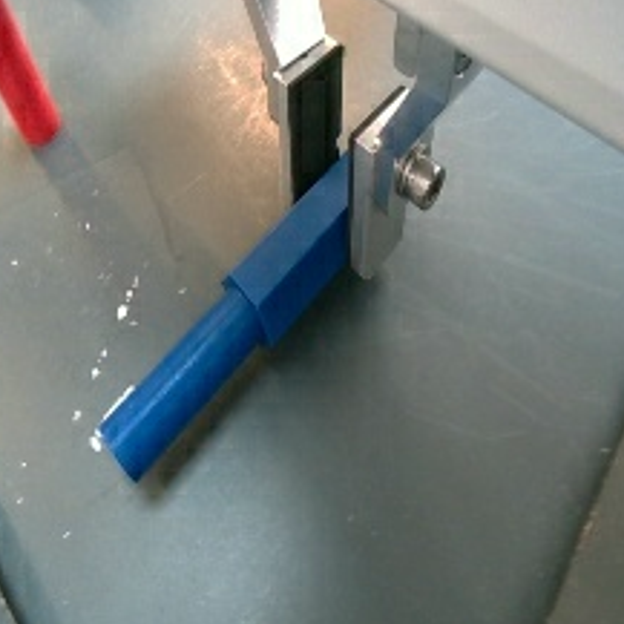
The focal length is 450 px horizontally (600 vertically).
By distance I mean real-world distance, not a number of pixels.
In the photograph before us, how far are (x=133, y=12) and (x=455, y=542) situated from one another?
0.218 m

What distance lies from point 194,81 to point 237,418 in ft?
0.389

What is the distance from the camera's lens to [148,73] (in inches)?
7.73

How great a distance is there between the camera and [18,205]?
168 mm

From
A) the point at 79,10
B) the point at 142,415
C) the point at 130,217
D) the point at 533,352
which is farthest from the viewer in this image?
the point at 79,10

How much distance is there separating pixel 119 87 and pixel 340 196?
0.112 metres

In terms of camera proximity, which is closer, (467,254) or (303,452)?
(303,452)

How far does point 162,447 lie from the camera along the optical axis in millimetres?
129

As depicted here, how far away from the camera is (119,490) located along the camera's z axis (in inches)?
5.04

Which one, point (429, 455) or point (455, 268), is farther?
point (455, 268)

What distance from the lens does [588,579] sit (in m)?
0.110

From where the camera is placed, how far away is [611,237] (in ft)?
0.537

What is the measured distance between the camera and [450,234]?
0.164 metres

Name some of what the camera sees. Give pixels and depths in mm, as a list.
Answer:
- red peg [1,61]: 155 mm

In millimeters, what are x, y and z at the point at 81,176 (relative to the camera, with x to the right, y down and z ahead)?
(-89, -39, 173)

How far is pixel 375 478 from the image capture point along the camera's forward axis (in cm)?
13.0

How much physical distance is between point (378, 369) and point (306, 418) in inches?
1.02

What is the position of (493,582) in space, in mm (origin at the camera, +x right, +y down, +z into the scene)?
(49, 54, 119)
